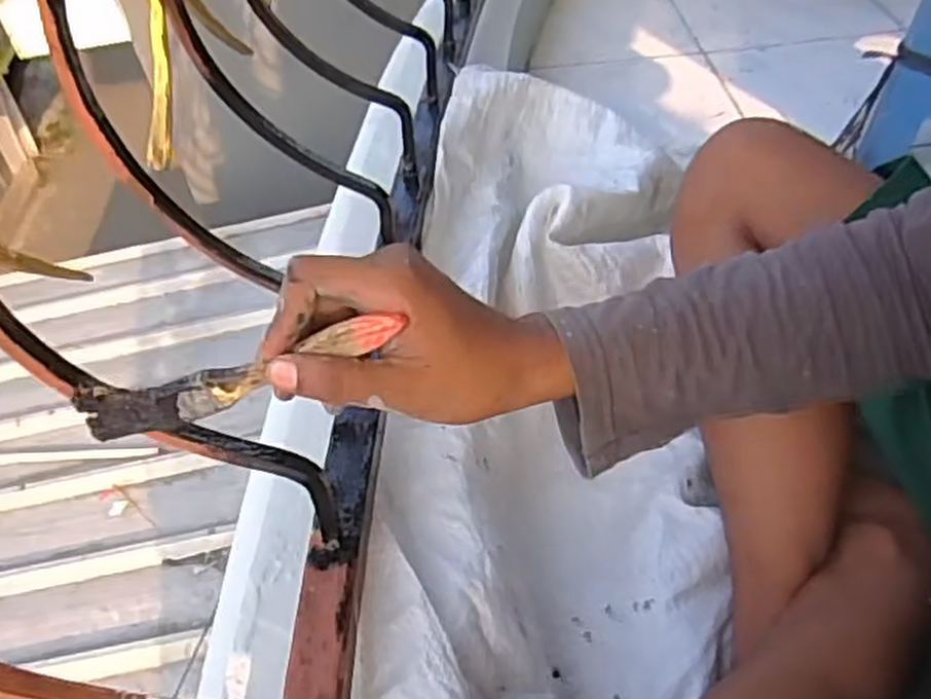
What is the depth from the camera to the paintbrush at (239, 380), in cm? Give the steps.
Edge pixels: (77, 410), (407, 321)
Actual size across the line of sight ≈ 15.4 cm
Apparent size = √((407 − 77)² + (410 − 321)²) = 342 px
Focal length ≈ 810 px
Distance = focal length × actual size ÷ apparent size = 810 × 15.4 ÷ 342 = 36.5 cm
